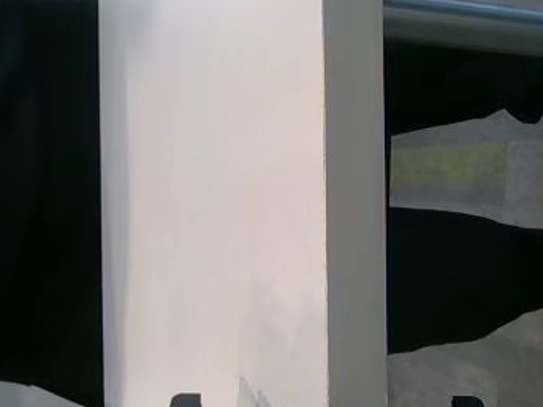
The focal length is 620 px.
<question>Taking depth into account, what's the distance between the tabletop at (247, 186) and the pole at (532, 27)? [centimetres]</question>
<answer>Just about 27.3 centimetres.</answer>
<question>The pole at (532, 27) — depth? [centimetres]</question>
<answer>Somewhere near 39.2 centimetres.</answer>
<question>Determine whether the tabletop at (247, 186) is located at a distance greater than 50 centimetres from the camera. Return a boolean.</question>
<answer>False</answer>
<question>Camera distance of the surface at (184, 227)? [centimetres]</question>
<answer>27.7 centimetres.</answer>
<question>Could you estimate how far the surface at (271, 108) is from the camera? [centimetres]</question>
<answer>Its depth is about 18.7 centimetres.</answer>
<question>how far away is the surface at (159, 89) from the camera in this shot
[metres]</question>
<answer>Depth: 0.319 metres.</answer>
